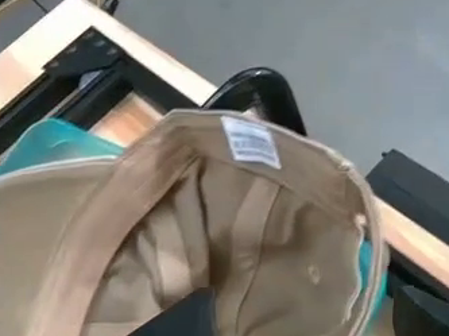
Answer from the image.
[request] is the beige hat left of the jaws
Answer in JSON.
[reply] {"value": true}
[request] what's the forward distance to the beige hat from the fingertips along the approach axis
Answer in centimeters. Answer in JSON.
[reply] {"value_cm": 12.0}
